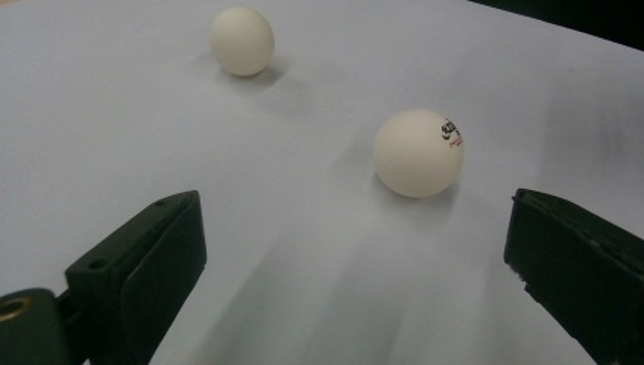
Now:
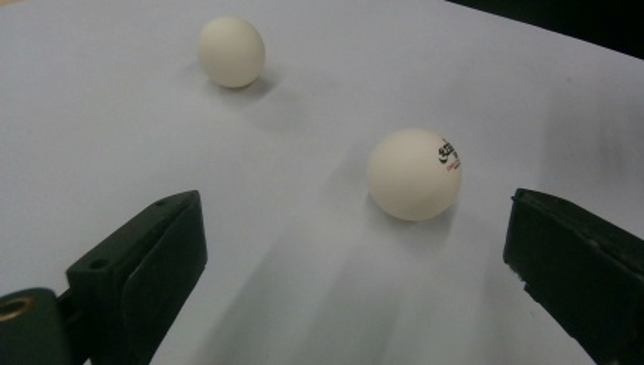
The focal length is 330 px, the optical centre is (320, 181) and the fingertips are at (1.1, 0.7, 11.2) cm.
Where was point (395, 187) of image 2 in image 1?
[400, 164]
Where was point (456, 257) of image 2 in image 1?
[459, 234]
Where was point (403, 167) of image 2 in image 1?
[408, 144]
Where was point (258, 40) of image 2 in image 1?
[268, 30]
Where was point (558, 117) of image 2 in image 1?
[558, 105]
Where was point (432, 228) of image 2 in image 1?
[436, 206]
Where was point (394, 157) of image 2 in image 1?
[399, 136]
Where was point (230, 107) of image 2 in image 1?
[240, 94]
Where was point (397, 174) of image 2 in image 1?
[402, 151]
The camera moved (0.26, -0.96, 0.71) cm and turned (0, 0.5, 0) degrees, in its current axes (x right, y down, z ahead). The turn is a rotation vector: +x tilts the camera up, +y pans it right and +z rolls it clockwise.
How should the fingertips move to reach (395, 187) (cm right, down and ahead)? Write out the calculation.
Same point in image 1: (400, 164)
Lens distortion: small
Without the rotation = (400, 164) rotated by (0, -0.5, 0) degrees = (397, 164)
Disparity in y = 164 - 187 = -23 px
Pixels from centre = 164 - 181 = -17 px
Depth = (focal length · move down - pixels from centre · move ahead) / disparity = (330 · (-0.96) - (-17) · 0.71) / (-23) = (-316.8 - (-12.07)) / (-23) = -304.73 / (-23) = 13.2 cm
Right of the camera = (x - centre x) · depth / focal length = (395 - 320) · 13.2 / 330 = 3.0 cm
Down from the camera = (y - centre y) · depth / focal length = (187 - 181) · 13.2 / 330 = 0.2 cm
From the fingertips = (right, down, depth) - fingertips = (3.0, 0.2, 13.2) - (1.1, 0.7, 11.2) = (1.9, -0.5, 2.0) cm
Between the fingers? no
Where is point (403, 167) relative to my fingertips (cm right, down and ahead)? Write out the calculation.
Same point in image 1: (408, 144)
Lens distortion: small
Without the rotation = (408, 144) rotated by (0, -0.5, 0) degrees = (405, 144)
Disparity in y = 144 - 167 = -23 px
Pixels from centre = 144 - 181 = -37 px
Depth = (focal length · move down - pixels from centre · move ahead) / disparity = (330 · (-0.96) - (-37) · 0.71) / (-23) = (-316.8 - (-26.27)) / (-23) = -290.53 / (-23) = 12.6 cm
Right of the camera = (x - centre x) · depth / focal length = (403 - 320) · 12.6 / 330 = 3.2 cm
Down from the camera = (y - centre y) · depth / focal length = (167 - 181) · 12.6 / 330 = -0.5 cm
From the fingertips = (right, down, depth) - fingertips = (3.2, -0.5, 12.6) - (1.1, 0.7, 11.2) = (2.1, -1.2, 1.4) cm
Between the fingers? no
